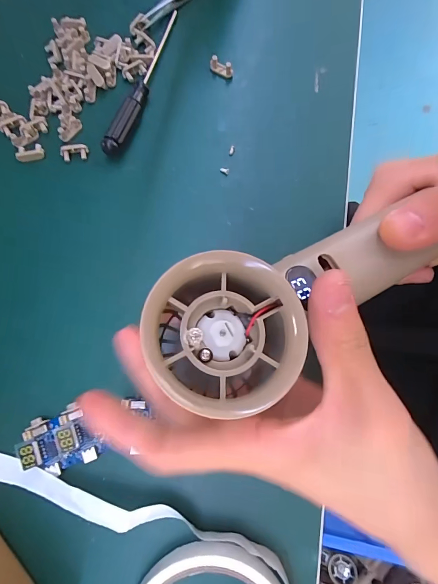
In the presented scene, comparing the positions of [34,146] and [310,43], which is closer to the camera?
[34,146]

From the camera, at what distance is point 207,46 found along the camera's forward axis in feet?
0.83

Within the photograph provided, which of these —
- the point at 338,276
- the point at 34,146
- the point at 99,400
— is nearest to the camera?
the point at 338,276

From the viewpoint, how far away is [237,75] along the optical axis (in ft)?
0.81

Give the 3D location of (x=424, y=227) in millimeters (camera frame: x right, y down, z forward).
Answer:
(87, -27, 134)

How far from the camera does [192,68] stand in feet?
0.82

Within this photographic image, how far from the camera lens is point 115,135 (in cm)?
21.9

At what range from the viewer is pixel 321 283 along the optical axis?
119 millimetres

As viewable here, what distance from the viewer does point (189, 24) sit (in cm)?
25.3

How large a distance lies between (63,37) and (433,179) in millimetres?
281

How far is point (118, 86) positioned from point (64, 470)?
26.8 cm

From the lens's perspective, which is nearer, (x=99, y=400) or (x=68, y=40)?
(x=99, y=400)

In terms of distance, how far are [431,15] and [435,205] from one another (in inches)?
69.14

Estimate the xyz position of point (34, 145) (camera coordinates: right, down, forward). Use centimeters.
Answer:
(-13.2, -10.5, 22.7)

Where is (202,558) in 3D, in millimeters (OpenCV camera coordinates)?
(-9, 137, 163)

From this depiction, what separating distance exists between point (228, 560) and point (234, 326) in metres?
0.13

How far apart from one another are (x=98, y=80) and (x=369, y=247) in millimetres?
227

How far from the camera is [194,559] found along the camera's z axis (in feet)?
0.54

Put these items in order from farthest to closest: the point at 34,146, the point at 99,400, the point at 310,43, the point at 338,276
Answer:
the point at 310,43 → the point at 34,146 → the point at 99,400 → the point at 338,276

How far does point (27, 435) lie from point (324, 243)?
7.68 inches

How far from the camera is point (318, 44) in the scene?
0.827 ft

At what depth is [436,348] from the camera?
28.6 centimetres
